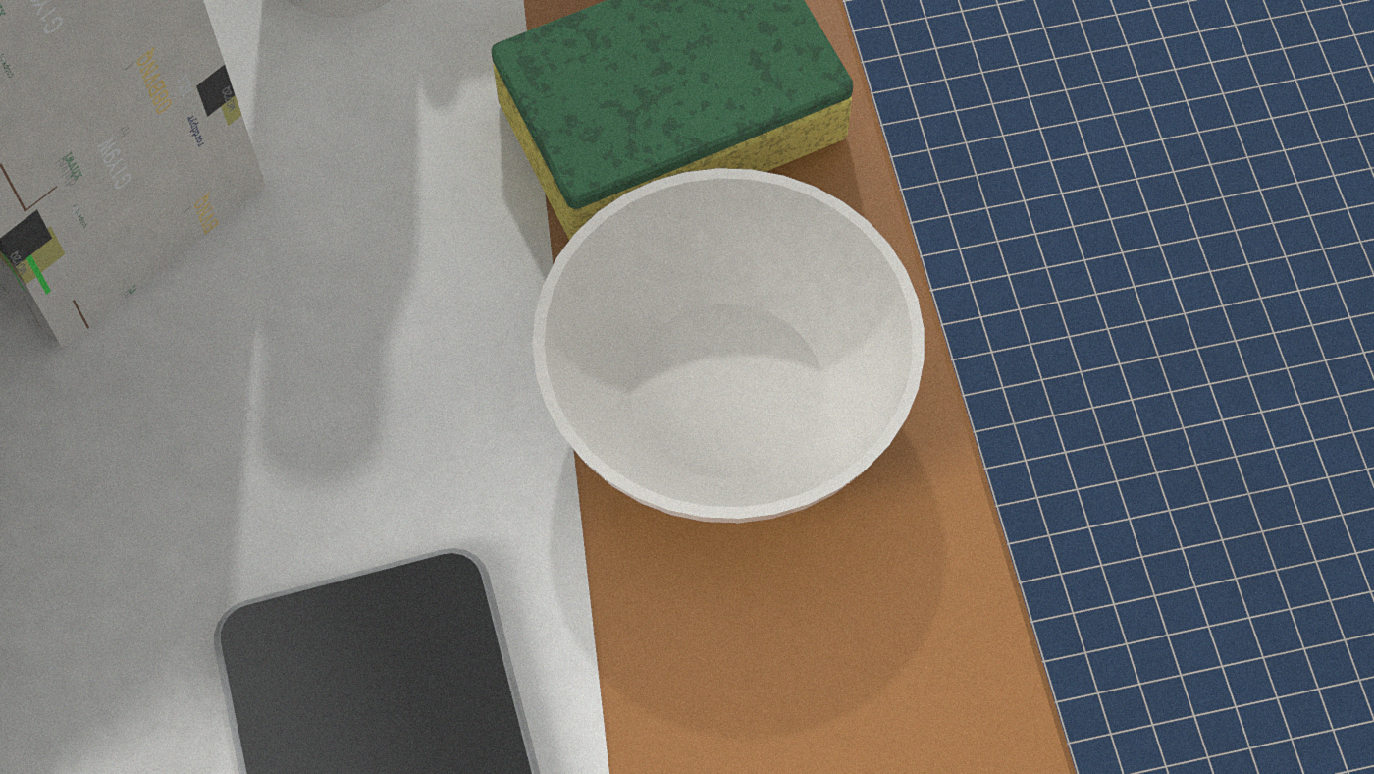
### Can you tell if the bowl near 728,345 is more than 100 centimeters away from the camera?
no

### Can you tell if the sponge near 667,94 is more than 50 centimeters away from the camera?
yes

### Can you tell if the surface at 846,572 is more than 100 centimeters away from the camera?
no

